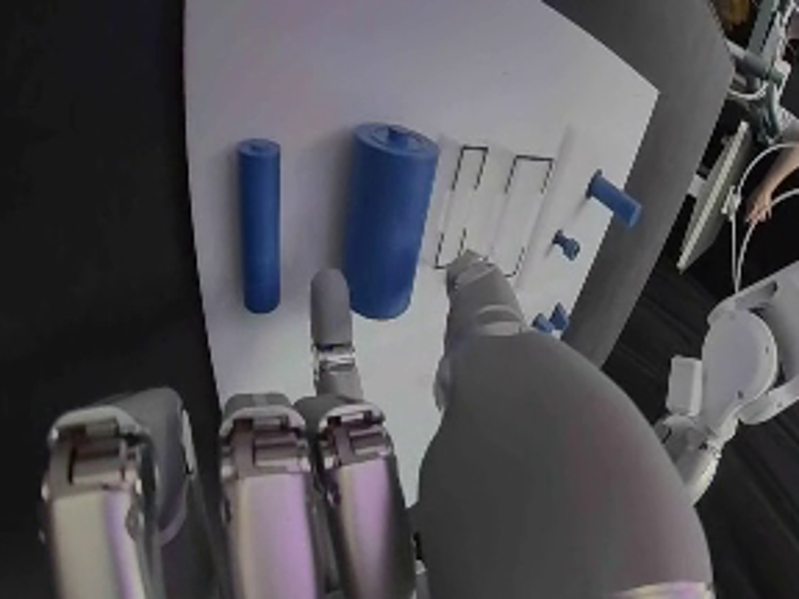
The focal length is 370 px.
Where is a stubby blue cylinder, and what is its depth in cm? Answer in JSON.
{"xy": [392, 165], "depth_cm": 12.4}
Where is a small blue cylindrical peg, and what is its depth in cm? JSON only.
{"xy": [600, 189], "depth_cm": 26.9}
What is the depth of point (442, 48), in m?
0.140
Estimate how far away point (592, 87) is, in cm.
22.2
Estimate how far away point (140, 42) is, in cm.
7.3
